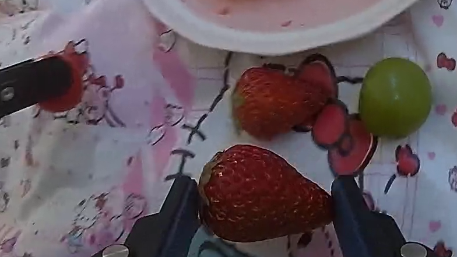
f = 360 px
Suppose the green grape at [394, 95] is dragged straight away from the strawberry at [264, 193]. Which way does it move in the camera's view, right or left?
right
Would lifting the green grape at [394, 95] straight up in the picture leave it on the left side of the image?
no
